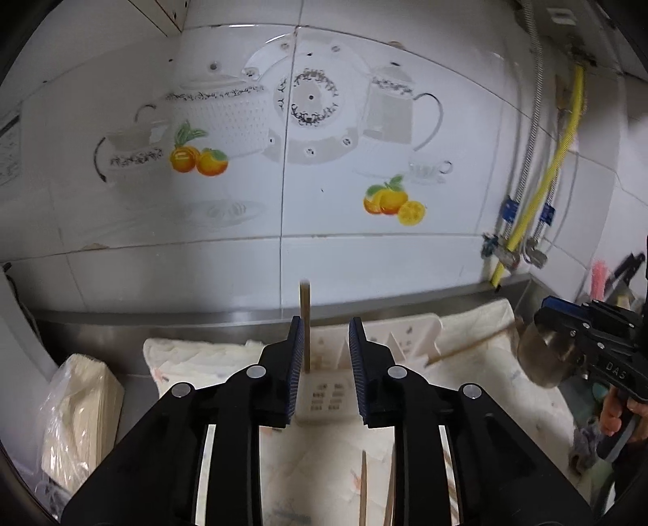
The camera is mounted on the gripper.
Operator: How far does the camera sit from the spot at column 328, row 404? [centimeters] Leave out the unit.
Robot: 26.7
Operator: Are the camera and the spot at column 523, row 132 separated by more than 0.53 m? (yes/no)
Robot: No.
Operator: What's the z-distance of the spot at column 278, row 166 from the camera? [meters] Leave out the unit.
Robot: 0.251
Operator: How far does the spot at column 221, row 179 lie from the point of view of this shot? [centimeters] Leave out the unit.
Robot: 23.9
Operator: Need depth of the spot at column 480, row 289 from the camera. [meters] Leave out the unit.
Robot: 0.443
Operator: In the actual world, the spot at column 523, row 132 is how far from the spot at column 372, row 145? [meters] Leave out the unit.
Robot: 0.324
